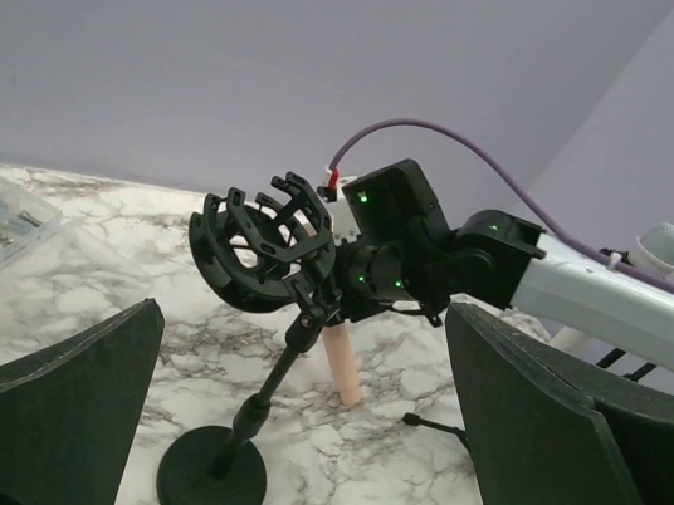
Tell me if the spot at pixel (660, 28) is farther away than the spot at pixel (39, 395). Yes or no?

yes

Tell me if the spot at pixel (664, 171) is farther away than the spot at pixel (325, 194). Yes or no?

yes

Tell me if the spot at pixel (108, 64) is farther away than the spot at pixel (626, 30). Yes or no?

no

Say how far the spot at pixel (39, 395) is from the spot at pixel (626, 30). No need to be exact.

about 106 centimeters

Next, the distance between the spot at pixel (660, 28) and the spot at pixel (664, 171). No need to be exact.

about 27 centimeters

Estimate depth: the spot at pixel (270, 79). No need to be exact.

about 74 centimeters

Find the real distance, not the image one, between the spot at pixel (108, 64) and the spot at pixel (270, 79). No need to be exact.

about 23 centimeters

